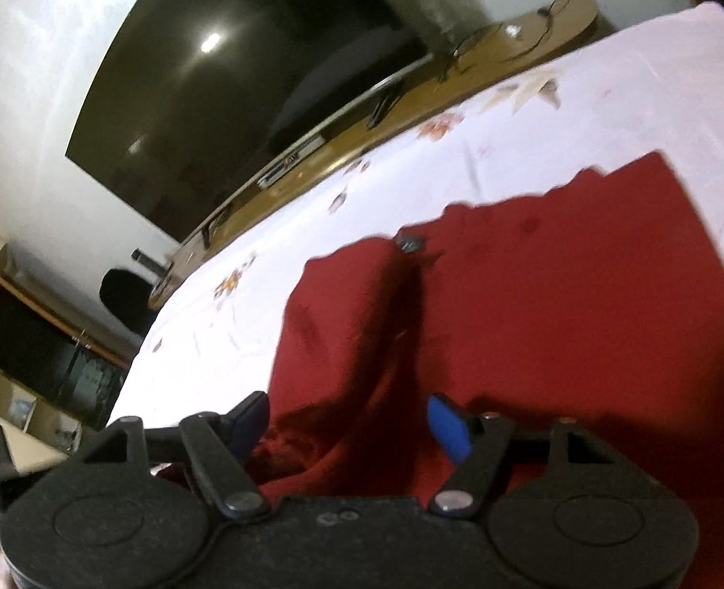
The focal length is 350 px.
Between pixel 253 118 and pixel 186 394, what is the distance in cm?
77.6

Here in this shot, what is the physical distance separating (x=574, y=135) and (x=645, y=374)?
224 mm

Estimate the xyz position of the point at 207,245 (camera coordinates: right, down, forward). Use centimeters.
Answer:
(-55.6, -18.2, 119.5)

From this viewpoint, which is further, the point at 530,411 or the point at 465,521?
the point at 530,411

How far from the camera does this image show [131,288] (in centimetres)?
196.6

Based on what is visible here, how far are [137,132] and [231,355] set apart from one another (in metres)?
0.968

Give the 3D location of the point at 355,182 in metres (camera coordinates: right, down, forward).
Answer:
(-0.008, -0.149, 0.456)

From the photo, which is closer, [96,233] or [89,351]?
[96,233]

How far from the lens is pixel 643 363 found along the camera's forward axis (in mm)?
117

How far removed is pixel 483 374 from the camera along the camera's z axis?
170 millimetres

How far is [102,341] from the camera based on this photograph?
7.831 ft

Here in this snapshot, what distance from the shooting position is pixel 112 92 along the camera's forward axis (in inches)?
30.42

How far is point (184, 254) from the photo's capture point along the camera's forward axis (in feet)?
4.896

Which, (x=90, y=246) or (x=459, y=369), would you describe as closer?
(x=459, y=369)

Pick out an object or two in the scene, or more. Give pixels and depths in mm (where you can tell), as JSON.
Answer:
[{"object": "dark chair", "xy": [125, 296], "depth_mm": 1971}, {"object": "large dark TV", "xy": [244, 86], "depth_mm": 796}, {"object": "small dark tag", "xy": [409, 242]}, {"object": "garment", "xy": [550, 316], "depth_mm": 162}]

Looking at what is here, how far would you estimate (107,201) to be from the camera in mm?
1468

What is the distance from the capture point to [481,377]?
170 millimetres

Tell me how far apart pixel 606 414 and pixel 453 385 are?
0.081m
